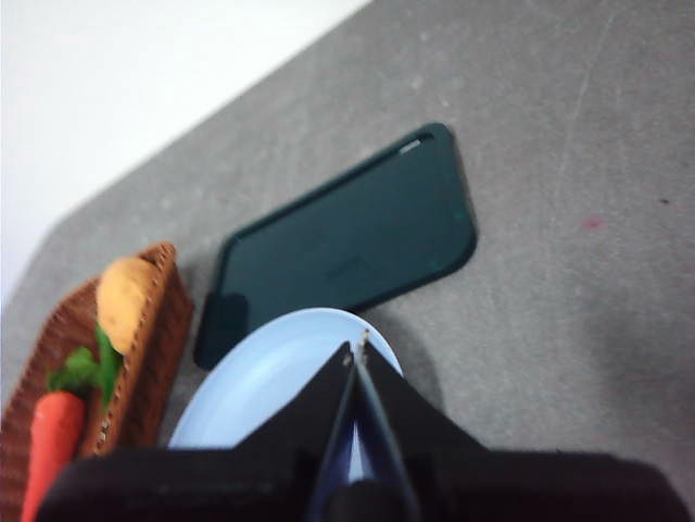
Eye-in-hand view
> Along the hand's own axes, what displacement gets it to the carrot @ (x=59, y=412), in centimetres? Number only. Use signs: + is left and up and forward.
[27.4, -22.3, 26.8]
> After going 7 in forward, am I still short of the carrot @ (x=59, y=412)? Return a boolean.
True
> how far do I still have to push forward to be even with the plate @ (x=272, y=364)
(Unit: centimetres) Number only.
21.1
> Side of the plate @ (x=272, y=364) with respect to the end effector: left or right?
left
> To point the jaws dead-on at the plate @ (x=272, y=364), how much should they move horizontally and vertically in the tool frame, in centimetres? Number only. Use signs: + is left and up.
[6.4, -13.5]
